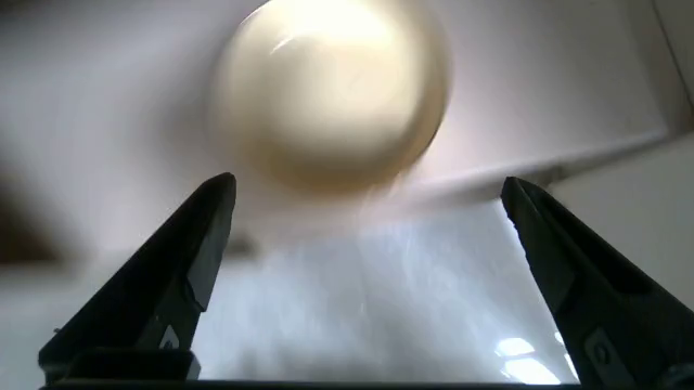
i need the depth for the point at x=460, y=355
I need it in inches. Digits only. Answer: 24.5
How much is the distance from the point at x=359, y=350 to the point at x=342, y=265 in inches? Digits only. Answer: 6.2
Camera distance of the point at x=342, y=265 in inches? Digits only. Answer: 26.9
